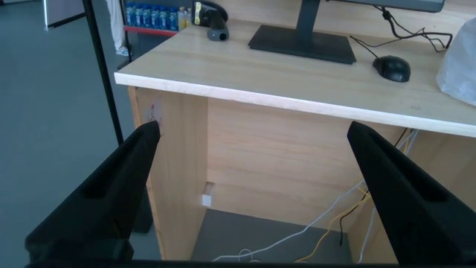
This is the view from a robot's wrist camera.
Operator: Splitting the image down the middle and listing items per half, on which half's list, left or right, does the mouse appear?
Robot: Right.
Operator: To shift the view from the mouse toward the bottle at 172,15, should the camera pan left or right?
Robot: Left.
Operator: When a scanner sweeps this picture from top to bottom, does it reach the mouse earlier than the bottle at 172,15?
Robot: No.
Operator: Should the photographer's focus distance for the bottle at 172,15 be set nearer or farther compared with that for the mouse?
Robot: Farther.
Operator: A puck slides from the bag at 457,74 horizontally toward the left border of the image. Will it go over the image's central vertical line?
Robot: Yes.
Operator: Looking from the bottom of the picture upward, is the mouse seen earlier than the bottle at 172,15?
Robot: Yes.
